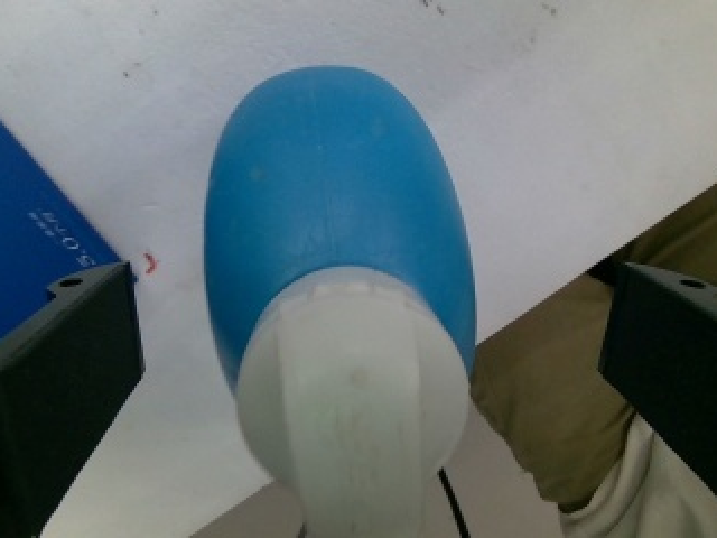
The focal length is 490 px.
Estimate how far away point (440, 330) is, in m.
0.06
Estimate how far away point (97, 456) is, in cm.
29.0
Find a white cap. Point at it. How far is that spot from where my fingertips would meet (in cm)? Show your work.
Where the fingertips would meet: pixel (368, 301), depth ≈ 11.4 cm
White cap: pixel (352, 393), depth ≈ 6.0 cm
Ahead = object depth − fingertip depth = 6.0 − 11.4 = -5.4 cm
Right of the fingertips ≈ -0.6 cm
Down from the fingertips ≈ 0.8 cm
Total distance = √(ahead² + right² + down²) = √((-5.4)² + (-0.6)² + 0.8²) = 5.5 cm
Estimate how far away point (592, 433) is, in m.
0.40
